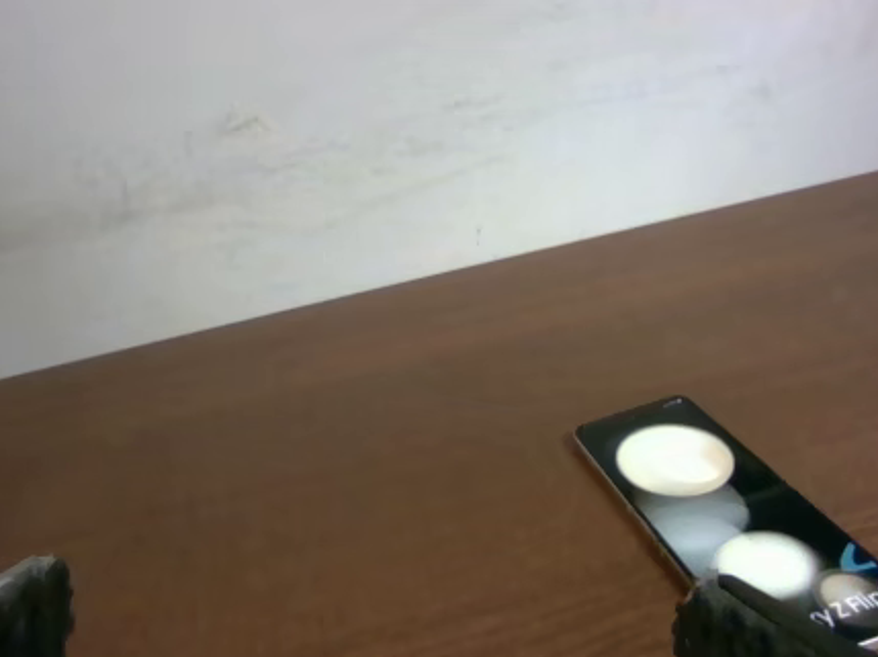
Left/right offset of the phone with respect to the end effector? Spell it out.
right by six inches

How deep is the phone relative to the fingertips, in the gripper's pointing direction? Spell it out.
seven inches

